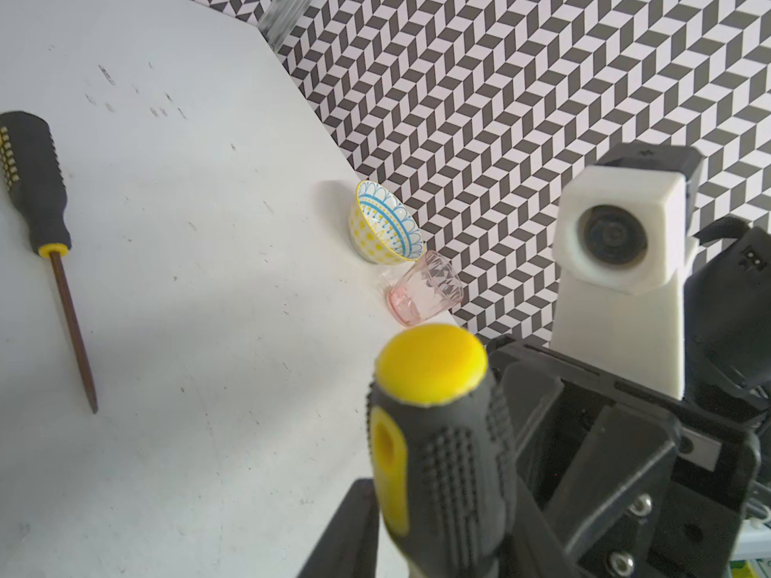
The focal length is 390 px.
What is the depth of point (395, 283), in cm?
51.8
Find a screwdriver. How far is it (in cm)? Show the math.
Position in the image: (36, 188)
Opposite edges: (15, 111), (95, 413)
Size in the image = √((95 - 15)² + (413 - 111)²) = 312 px
Actual size ≈ 19.1 cm
Depth = focal length · actual size / size in the image = 390 · 19.1 / 312 = 23.9 cm
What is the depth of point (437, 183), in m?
0.67
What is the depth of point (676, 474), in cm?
13.5
